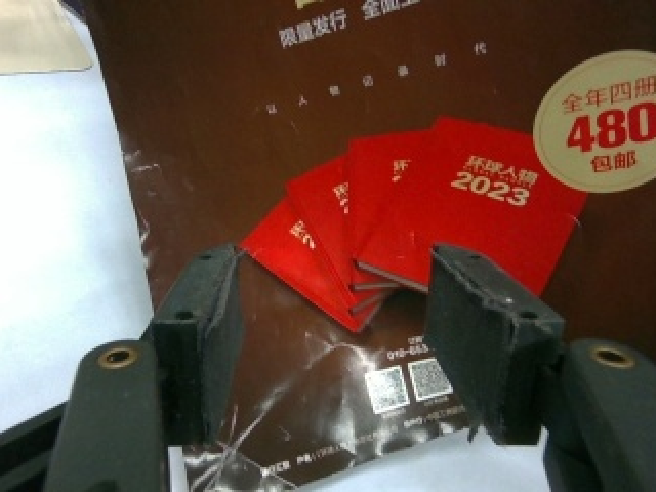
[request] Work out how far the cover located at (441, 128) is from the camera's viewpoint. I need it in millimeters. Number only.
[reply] 177
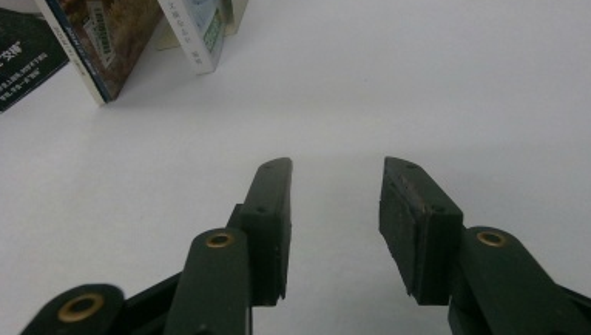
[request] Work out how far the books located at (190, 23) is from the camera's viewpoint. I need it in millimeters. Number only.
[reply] 235
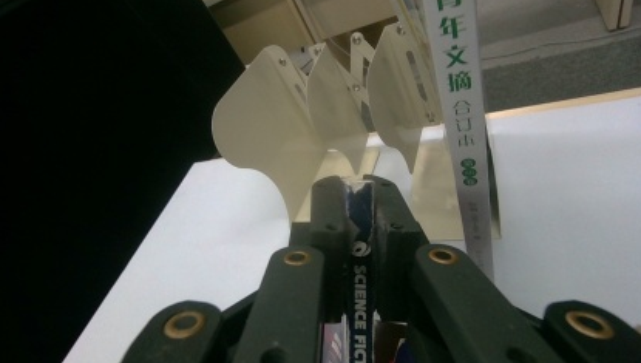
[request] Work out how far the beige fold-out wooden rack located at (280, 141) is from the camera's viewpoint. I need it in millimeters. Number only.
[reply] 409
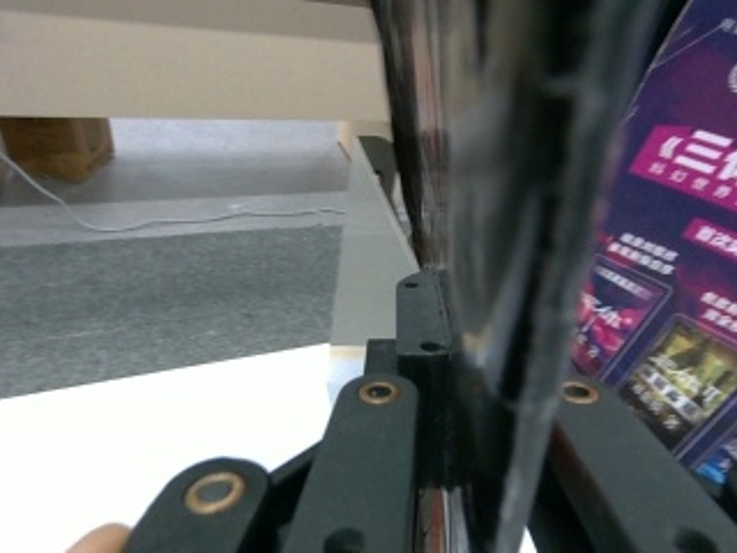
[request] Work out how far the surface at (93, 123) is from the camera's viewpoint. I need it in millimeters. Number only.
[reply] 1636
